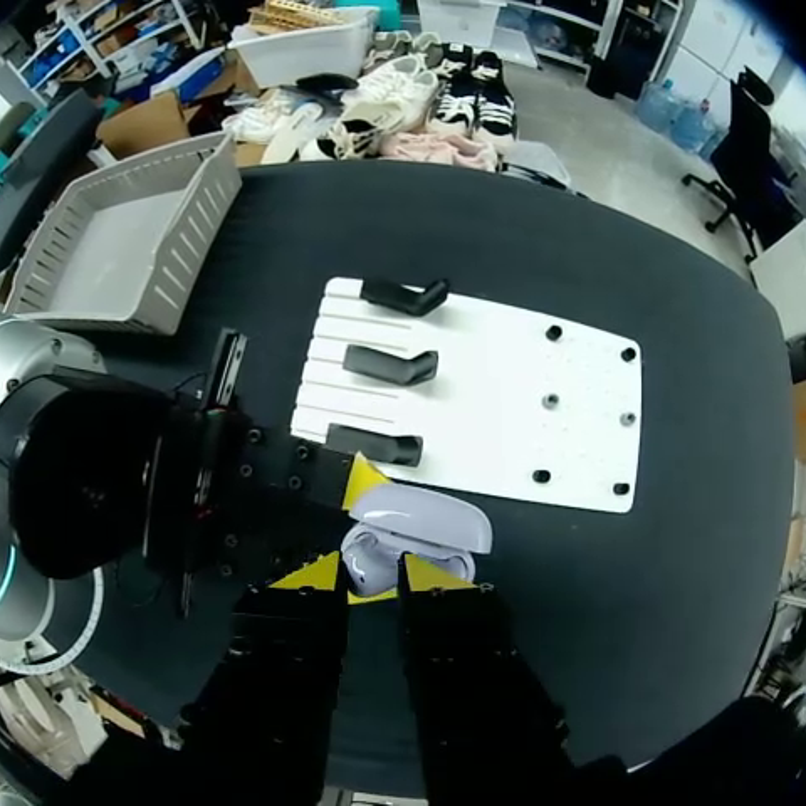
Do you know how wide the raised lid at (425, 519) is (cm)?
Something like 1.6 centimetres.
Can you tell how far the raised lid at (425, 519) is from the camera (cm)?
Estimated at 10.8 centimetres.
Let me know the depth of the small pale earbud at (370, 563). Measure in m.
Somewhere near 0.109 metres.
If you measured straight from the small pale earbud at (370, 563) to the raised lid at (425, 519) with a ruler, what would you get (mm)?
About 23 millimetres, straight-line.
